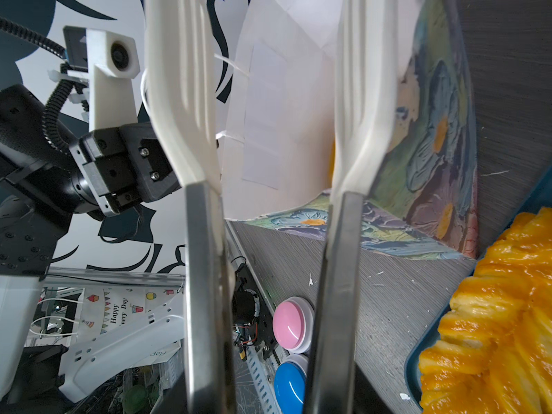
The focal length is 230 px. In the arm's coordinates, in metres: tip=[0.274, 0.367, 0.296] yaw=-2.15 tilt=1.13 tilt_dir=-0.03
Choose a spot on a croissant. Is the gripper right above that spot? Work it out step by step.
Croissant: pixel (527, 326)
Spot straight below the gripper: (443, 325)
Error right in the picture: about 0.063 m
Error up in the picture: about 0.001 m
Picture right, in the arm's axes = (cos(yaw), sin(yaw)) = (cos(-2.15), sin(-2.15)) = (-0.547, -0.837)
Picture up, in the arm's axes = (-sin(yaw), cos(yaw)) = (0.837, -0.547)
Move = error right * picture right + error up * picture up = 0.063 * (-0.547, -0.837) + 0.001 * (0.837, -0.547) = (-0.034, -0.053) m
Goal = tip + move = (0.274, 0.367) + (-0.034, -0.053) = (0.240, 0.314) m
Distance to move = sqrt((-0.034)^2 + (-0.053)^2) = 0.063 m
Lined up (within 0.02 m)? 0.063 >= 0.02, so no
